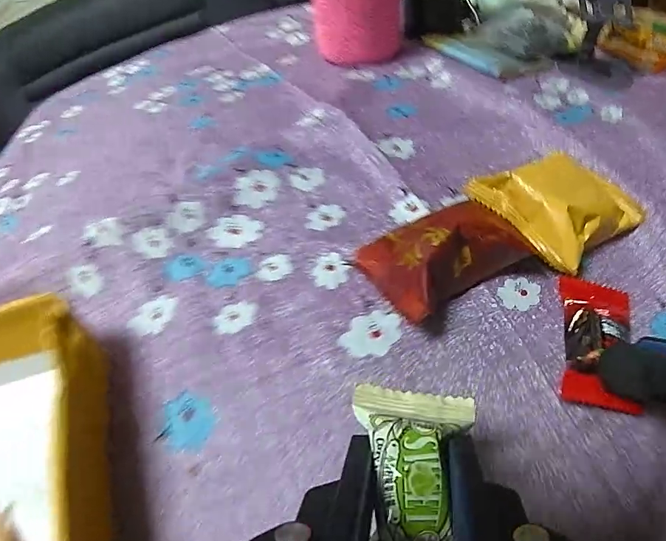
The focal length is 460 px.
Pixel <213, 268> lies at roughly 22.4 centimeters from the camera.
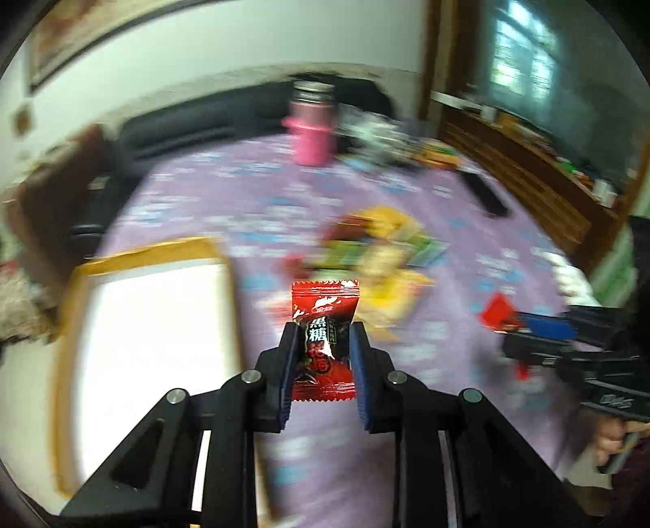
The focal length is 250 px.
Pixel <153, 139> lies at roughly 104.3 centimeters from the camera.
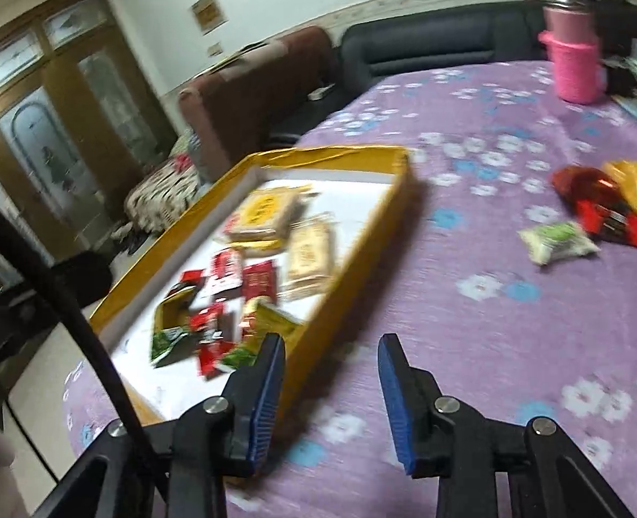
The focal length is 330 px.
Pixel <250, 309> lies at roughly 24.9 centimeters from the camera.
